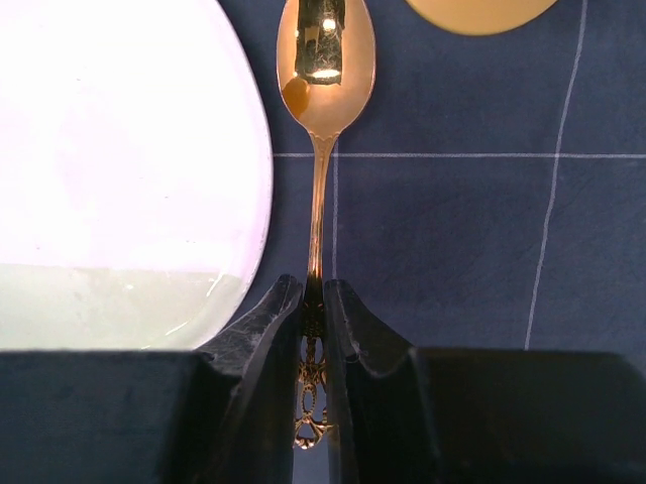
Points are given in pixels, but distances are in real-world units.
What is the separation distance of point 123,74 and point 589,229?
198 mm

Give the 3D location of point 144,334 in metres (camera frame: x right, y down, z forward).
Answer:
(-0.080, 0.043, 0.180)

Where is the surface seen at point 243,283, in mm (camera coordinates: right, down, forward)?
(-32, 19, 167)

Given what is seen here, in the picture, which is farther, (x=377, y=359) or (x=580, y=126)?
(x=580, y=126)

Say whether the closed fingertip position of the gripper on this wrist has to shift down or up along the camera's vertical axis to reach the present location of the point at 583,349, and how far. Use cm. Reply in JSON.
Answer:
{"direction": "down", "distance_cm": 3.1}

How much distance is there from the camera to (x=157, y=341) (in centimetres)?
18.0

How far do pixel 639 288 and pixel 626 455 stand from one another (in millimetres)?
183

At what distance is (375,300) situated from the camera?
176 mm

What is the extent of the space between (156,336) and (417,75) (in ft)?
0.516

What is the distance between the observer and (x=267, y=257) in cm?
17.3

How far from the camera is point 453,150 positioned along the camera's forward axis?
15.8cm

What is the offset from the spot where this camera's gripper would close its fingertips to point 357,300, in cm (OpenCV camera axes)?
(1.3, -0.1, -3.4)

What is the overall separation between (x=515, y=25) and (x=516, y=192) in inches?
2.45

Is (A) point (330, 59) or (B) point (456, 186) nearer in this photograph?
(A) point (330, 59)

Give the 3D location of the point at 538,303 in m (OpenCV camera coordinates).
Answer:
(0.096, 0.028, 0.173)

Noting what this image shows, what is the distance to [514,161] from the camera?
0.158 meters

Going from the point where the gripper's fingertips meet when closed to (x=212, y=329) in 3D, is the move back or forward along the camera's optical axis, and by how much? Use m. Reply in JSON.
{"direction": "forward", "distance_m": 0.023}

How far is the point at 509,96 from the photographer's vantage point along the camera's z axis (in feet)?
0.497

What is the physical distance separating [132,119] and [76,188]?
0.128 ft

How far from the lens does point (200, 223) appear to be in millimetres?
165

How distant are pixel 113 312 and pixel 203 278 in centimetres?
4.6

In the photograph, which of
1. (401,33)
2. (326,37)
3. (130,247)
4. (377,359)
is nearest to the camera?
(377,359)

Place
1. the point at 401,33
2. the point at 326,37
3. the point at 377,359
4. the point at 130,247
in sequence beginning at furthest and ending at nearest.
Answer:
1. the point at 130,247
2. the point at 401,33
3. the point at 326,37
4. the point at 377,359

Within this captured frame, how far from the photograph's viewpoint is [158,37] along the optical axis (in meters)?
0.147

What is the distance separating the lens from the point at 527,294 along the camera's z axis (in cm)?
17.2

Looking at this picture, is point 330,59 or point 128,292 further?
point 128,292

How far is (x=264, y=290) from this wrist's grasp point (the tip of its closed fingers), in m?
0.036
